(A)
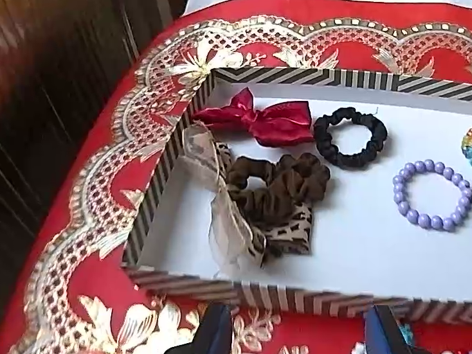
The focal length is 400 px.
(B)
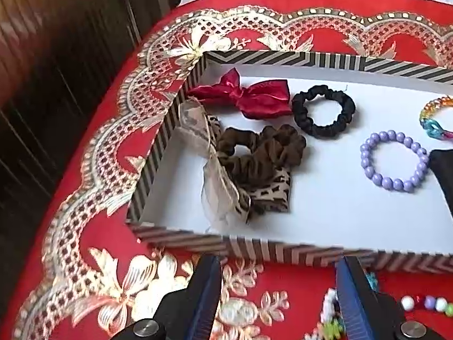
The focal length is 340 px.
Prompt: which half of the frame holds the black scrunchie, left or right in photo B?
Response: right

